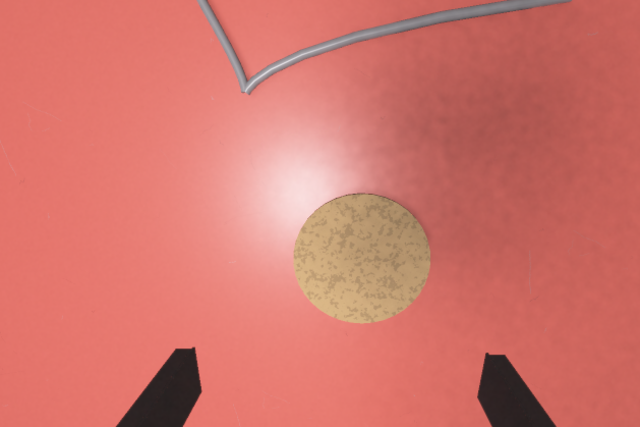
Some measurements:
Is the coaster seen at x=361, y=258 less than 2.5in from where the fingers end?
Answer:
No.
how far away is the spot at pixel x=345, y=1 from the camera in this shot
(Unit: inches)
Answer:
8in.
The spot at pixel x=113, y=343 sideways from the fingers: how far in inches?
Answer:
8in left.
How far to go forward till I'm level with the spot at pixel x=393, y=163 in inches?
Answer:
6in.
